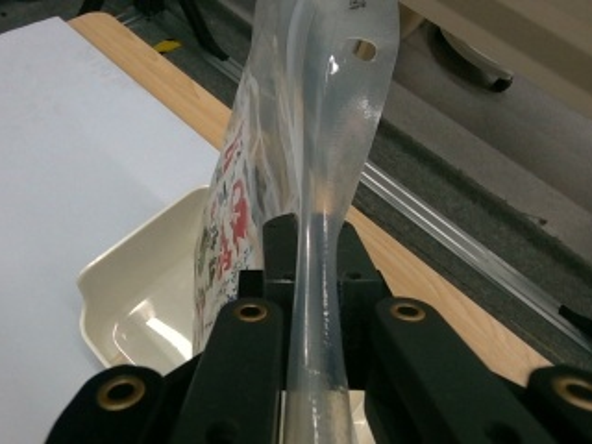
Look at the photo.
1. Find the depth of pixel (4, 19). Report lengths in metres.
1.312
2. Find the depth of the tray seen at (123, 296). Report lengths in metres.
0.312
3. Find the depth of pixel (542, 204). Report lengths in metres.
1.375
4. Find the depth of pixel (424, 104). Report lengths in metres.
1.512
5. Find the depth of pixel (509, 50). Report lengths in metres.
1.148
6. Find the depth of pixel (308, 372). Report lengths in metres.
0.071
